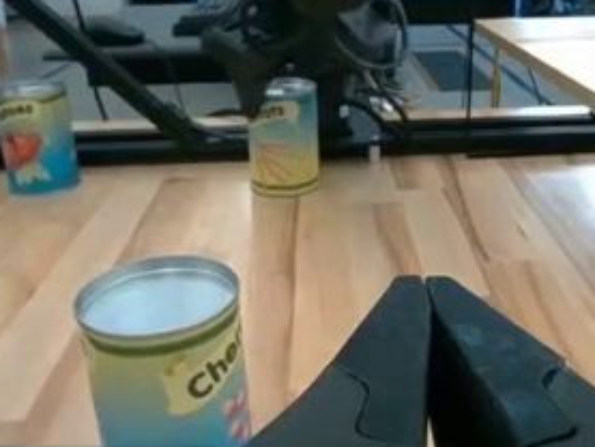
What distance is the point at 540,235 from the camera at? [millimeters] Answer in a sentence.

In this image, the depth of the point at 540,235 is roughly 550 millimeters.

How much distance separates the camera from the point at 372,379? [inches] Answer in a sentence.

The depth of the point at 372,379 is 2.8 inches.

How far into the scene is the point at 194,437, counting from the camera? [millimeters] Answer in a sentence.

Measured from the camera, the point at 194,437 is 292 millimeters away.

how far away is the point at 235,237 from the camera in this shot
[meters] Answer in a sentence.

The camera sees the point at 235,237 at a depth of 0.578 meters.

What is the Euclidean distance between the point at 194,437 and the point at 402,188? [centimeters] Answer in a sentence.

The point at 194,437 and the point at 402,188 are 41.3 centimeters apart.

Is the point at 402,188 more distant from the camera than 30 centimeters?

yes

